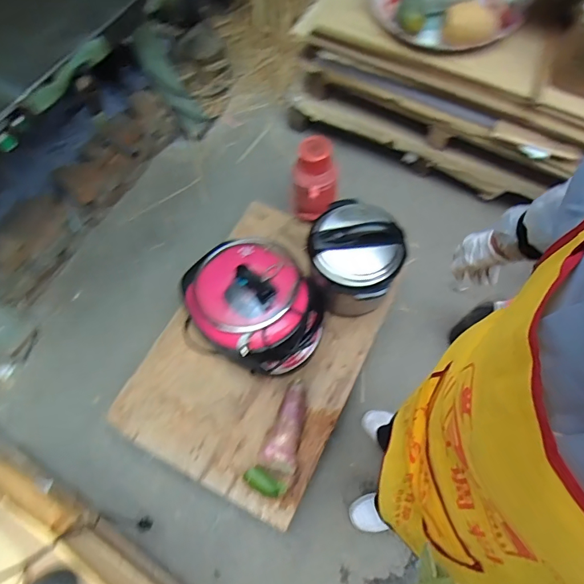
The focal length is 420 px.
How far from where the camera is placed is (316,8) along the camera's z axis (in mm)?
1750

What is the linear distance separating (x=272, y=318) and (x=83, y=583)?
2.287 ft

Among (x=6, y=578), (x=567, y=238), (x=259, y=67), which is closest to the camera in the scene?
(x=567, y=238)

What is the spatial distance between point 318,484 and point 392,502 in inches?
24.45

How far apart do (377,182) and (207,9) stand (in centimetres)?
122.8

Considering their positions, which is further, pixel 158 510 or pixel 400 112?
pixel 400 112

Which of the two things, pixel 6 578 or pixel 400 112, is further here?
pixel 400 112

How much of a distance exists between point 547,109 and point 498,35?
38.4 cm

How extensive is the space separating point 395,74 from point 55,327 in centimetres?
156.3

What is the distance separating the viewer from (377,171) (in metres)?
1.84

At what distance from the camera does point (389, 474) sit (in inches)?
31.56

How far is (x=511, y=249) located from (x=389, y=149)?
56.32 inches

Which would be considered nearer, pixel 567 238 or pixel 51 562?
pixel 567 238

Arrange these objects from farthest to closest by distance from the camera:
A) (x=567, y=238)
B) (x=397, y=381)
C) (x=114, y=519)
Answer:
(x=397, y=381)
(x=114, y=519)
(x=567, y=238)

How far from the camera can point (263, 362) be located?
1178 mm

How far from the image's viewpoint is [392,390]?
4.560 feet

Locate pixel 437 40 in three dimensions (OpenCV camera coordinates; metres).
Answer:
(0.533, -0.924, 1.501)

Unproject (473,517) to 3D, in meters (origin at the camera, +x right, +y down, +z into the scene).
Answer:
(0.182, 0.227, 0.423)

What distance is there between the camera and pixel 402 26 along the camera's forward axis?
4.841ft

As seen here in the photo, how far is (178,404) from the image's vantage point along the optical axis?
1276 millimetres

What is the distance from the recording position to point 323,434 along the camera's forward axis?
1239 millimetres

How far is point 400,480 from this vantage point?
0.76m

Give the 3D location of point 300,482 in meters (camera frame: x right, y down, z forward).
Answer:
(0.024, 0.529, 1.184)
